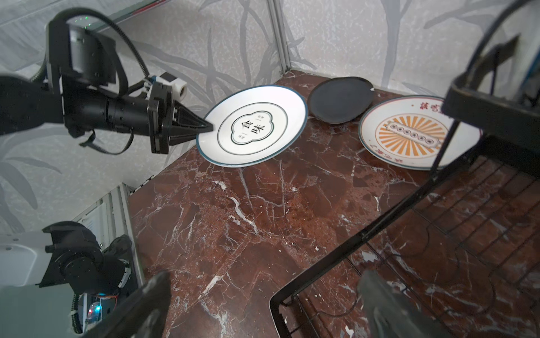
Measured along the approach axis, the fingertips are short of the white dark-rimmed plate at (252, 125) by 27.9 cm.
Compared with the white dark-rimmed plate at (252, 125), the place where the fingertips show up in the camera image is lower.
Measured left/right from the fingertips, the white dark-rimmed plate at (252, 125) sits 1.5 cm left.
